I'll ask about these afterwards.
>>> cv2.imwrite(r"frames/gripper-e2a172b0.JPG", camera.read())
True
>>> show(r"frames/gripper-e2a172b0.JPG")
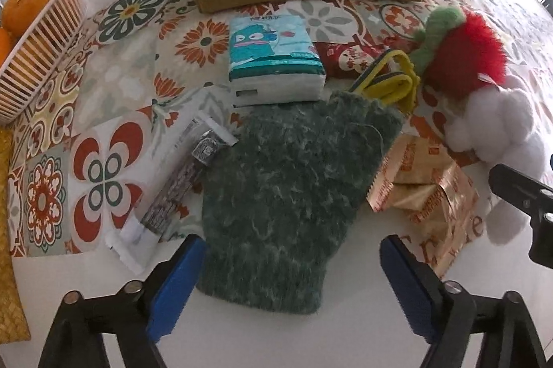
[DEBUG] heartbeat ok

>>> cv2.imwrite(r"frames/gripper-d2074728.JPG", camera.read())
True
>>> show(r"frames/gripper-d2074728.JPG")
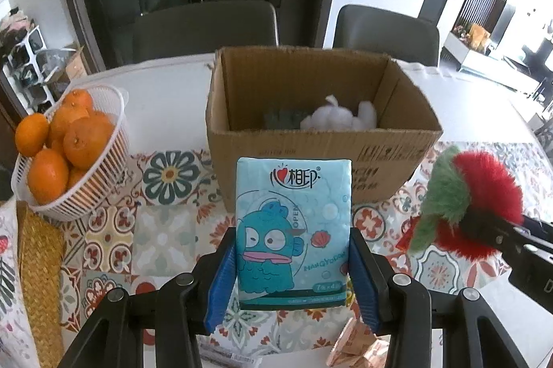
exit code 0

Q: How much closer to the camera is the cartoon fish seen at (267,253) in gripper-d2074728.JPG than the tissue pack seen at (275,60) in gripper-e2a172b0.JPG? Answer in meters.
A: 0.022 metres
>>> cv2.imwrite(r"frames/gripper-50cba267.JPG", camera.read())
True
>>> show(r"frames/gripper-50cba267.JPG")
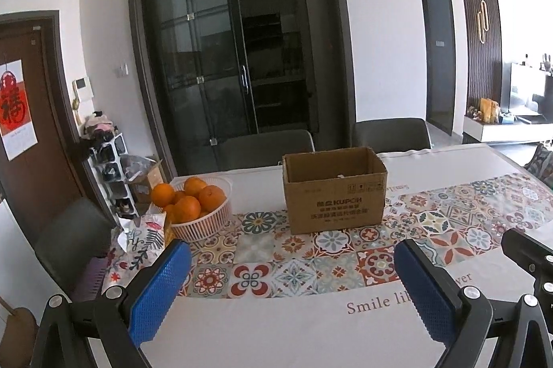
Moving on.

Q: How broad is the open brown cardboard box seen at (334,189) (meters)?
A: About 0.233 metres
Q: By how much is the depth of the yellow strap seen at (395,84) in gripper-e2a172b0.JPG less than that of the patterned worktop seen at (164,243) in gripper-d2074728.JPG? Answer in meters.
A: 0.137 metres
